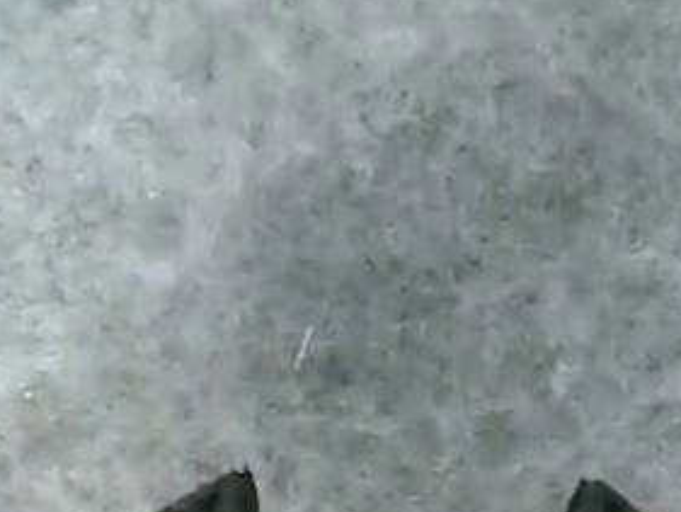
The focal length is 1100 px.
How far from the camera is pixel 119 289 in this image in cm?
14.3

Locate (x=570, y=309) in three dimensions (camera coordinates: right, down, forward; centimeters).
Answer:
(3.0, 0.7, 14.3)

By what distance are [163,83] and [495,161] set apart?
0.04 meters

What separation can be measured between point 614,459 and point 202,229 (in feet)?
0.20

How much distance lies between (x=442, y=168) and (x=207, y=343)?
38 mm

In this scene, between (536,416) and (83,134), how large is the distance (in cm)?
6.9

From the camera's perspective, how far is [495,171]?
0.468 ft

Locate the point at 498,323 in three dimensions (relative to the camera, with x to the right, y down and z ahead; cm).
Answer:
(2.0, 0.9, 14.2)

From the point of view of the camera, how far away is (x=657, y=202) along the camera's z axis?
0.470ft

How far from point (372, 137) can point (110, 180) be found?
0.112ft

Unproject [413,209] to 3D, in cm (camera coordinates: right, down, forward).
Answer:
(0.9, -0.6, 14.3)

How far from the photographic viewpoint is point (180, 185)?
142 mm

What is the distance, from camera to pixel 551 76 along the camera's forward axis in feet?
0.47

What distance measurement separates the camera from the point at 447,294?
0.467 ft

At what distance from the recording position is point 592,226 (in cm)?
14.3

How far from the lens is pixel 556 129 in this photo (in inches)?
5.62

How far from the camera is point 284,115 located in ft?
0.47

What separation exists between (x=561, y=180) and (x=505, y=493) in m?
0.04
